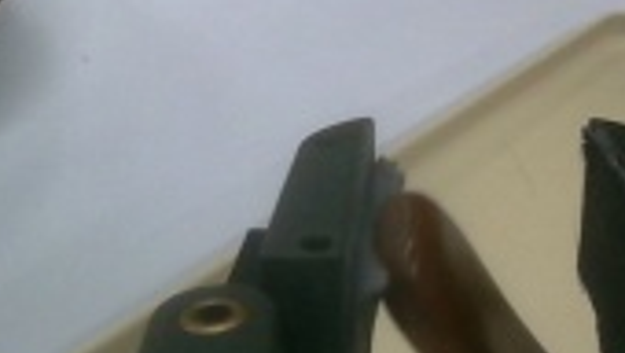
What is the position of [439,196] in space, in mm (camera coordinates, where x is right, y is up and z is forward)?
(41, -6, 254)

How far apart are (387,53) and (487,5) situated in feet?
0.257

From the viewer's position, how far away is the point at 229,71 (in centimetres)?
28.4

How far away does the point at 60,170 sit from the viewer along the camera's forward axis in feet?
0.766

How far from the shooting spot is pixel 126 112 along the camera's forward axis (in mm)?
257

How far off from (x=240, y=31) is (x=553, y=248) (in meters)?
0.140

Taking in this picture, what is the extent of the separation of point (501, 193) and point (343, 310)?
0.199 m

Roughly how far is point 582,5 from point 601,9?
1.1 cm

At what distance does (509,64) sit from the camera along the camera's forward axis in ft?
1.089

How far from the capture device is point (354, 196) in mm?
85

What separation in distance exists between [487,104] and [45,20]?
15.7cm

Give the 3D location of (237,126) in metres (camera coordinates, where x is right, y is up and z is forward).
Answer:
(-0.024, 0.016, 0.264)

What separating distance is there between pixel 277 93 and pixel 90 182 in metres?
0.076

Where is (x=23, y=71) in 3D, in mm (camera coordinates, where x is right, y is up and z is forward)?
(-89, 33, 260)

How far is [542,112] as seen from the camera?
304 mm

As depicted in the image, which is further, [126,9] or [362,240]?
[126,9]

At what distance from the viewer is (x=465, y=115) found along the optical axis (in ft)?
0.914

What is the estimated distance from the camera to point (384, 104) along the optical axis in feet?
0.955

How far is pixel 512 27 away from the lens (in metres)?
0.357
